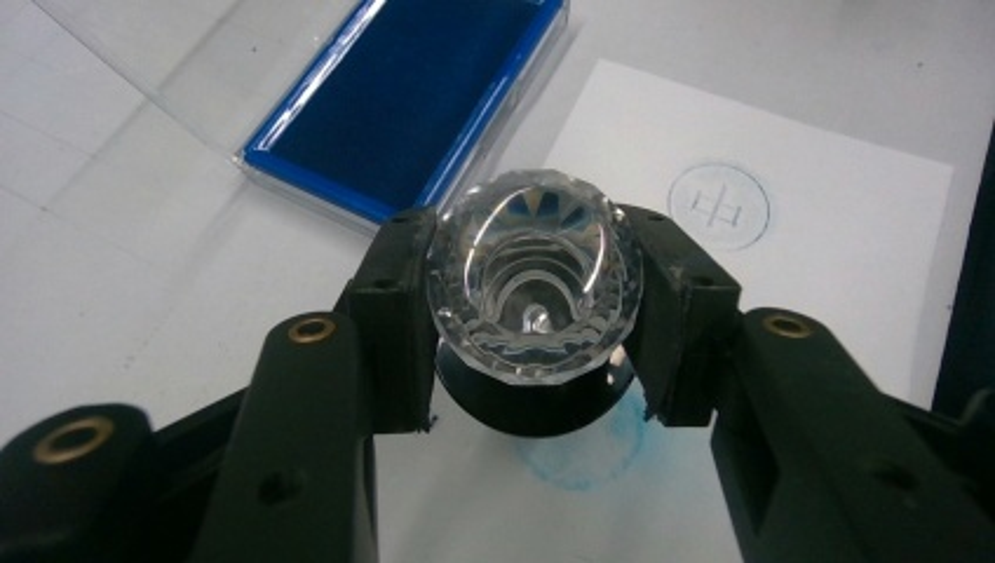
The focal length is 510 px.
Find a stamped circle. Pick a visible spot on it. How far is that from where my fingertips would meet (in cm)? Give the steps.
Where the fingertips would meet: pixel (520, 260), depth ~ 10.8 cm
Stamped circle: pixel (716, 205), depth ~ 20.2 cm
Forward = object depth - fingertip depth = 20.2 - 10.8 = 9.4 cm
Right of the fingertips ~ 8.2 cm
Down from the fingertips ~ -2.6 cm
Straight-line distance = sqrt(forward**2 + right**2 + down**2) = sqrt(9.4**2 + 8.2**2 + (-2.6)**2) = 12.7 cm
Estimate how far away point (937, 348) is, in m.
0.177
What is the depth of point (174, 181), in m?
0.220
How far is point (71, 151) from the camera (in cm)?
23.0
